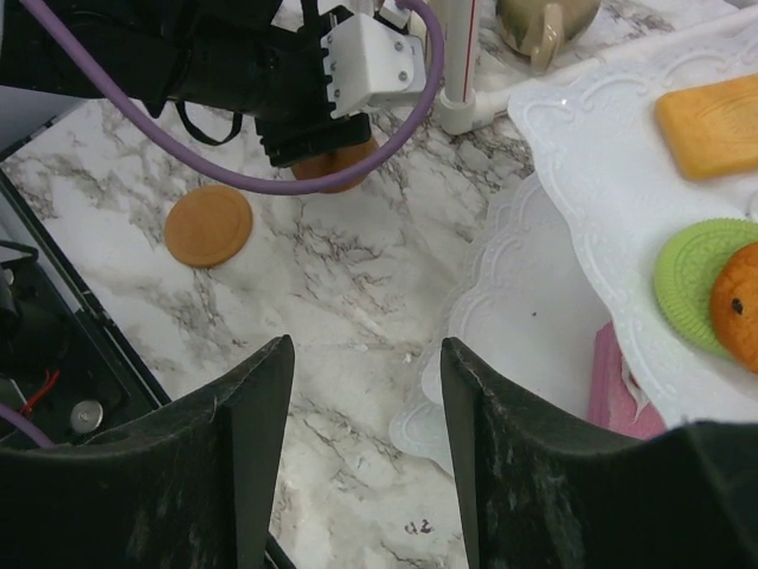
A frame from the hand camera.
1. With y measured downward from the top of the image, whose center has the lower y number, the beige mug or the yellow rectangular biscuit?
The beige mug.
2. If the next step is grabbing the beige mug, which way, right or left in the camera image, should the gripper head?
Right.
3. If objects in the photo were listed from top to bottom, which of the beige mug or the round brown cookie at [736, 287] would come earlier?
The beige mug.
4. Should a stitched panorama frame go on the left or right edge to reveal more space on the round brown cookie's side of the gripper?
Right.
5. Looking from the bottom of the picture upward, is the round brown cookie seen earlier than the yellow rectangular biscuit?
Yes.
